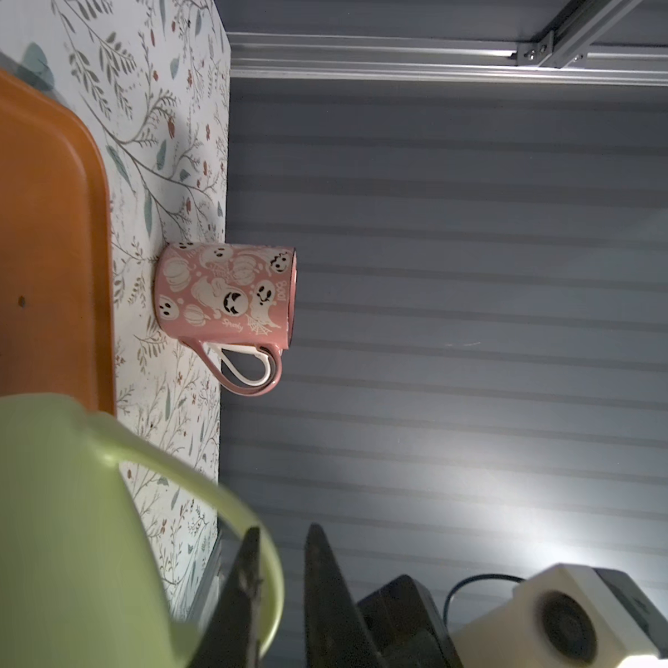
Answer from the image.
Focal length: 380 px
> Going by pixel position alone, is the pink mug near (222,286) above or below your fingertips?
Above
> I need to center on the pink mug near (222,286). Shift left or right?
Left
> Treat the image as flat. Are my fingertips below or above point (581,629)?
Above
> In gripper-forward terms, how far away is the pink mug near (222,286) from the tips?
Approx. 22.8 centimetres
